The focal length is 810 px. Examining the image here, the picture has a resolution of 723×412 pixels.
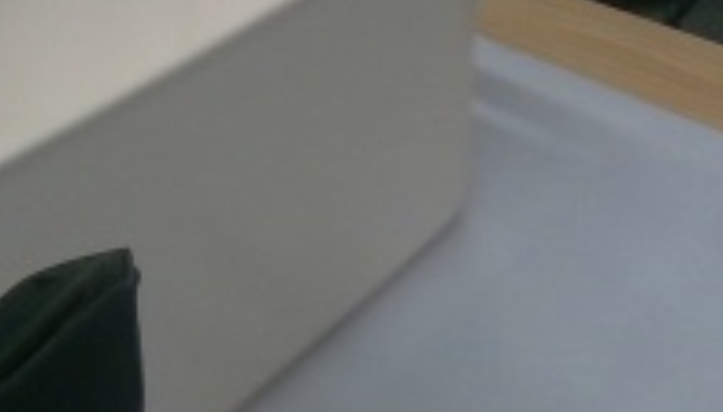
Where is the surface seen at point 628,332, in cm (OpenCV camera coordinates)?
(10.0, 4.7, 29.6)

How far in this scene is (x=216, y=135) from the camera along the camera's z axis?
205mm

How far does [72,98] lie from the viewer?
37.7 cm

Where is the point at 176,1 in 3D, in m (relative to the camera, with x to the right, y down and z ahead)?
(-0.088, -0.097, 0.394)

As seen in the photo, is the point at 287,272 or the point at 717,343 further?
the point at 717,343

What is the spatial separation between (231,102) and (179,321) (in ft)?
0.218

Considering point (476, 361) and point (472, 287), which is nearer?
point (476, 361)

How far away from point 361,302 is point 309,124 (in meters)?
0.108

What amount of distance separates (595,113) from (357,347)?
0.174m

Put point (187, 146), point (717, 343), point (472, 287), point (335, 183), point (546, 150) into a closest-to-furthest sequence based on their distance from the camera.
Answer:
1. point (187, 146)
2. point (335, 183)
3. point (717, 343)
4. point (472, 287)
5. point (546, 150)

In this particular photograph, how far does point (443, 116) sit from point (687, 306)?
0.392 feet

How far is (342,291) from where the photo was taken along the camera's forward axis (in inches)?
11.37

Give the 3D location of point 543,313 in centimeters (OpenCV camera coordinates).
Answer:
(7.0, 4.2, 30.6)

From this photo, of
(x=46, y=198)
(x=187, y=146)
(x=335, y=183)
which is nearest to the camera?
(x=46, y=198)

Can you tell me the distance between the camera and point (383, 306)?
1.036ft

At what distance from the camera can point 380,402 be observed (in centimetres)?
28.5

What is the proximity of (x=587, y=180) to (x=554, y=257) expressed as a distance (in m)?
0.051

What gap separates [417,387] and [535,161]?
13.3cm

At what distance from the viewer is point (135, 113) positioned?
0.183 meters

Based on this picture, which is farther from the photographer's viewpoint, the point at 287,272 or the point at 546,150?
the point at 546,150

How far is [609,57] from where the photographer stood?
0.457 metres

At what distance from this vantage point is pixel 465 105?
0.294 metres

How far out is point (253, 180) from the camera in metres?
0.223
